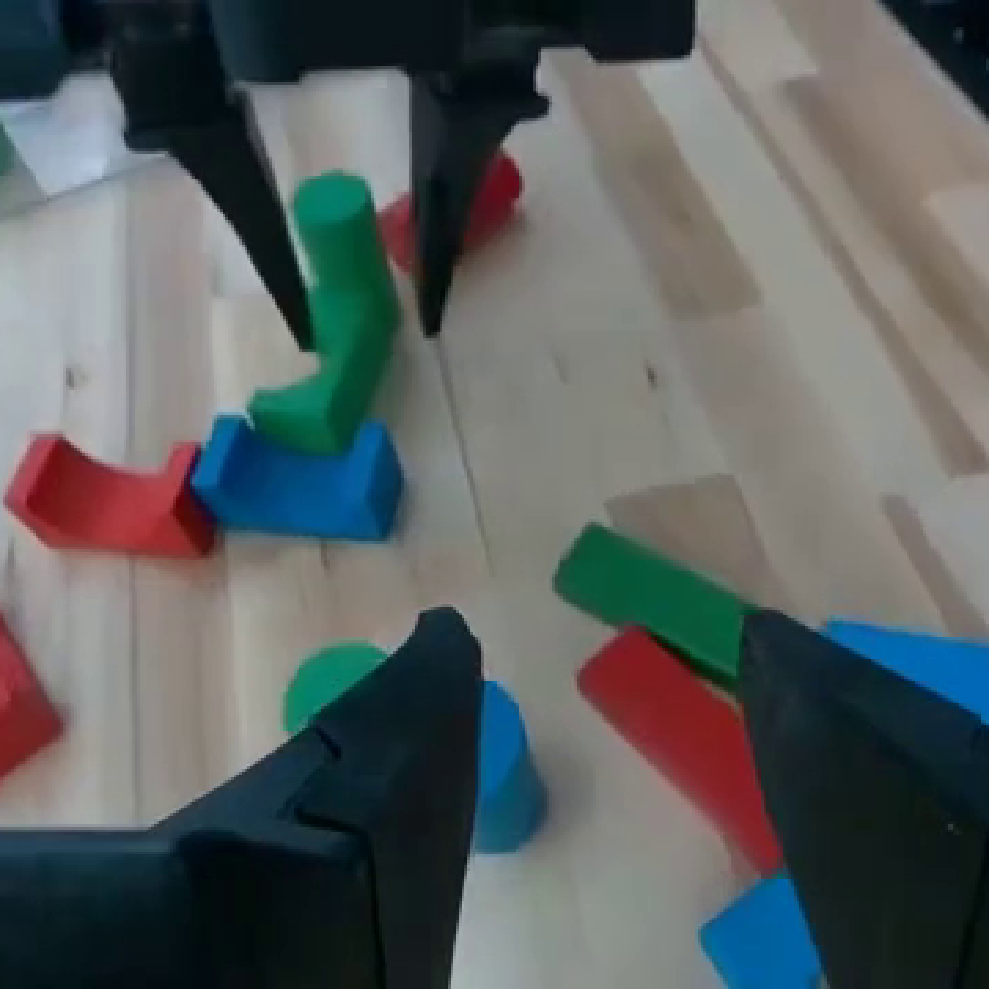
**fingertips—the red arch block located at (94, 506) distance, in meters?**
approx. 0.257 m

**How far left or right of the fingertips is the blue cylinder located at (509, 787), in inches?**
left: 0.6 in

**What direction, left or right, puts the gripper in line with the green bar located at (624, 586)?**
right

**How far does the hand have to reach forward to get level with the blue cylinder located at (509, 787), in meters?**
approx. 0.075 m

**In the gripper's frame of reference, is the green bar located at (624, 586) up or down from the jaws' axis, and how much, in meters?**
down: 0.063 m

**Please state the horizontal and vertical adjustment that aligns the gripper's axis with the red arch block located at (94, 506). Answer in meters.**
left: 0.162 m / down: 0.051 m

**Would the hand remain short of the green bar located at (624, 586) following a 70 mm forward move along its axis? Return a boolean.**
true

